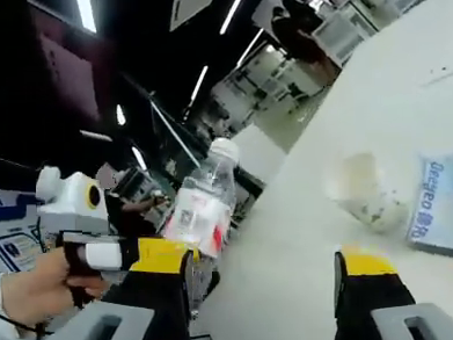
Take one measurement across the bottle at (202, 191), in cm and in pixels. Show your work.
Physical size ≈ 5.1 cm
Opposite edges: (183, 184), (234, 204)
Apparent size = √((234 - 183)² + (204 - 184)²) = 55 px
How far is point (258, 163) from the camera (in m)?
2.205
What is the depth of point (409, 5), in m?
1.890
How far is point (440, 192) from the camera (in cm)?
20.7
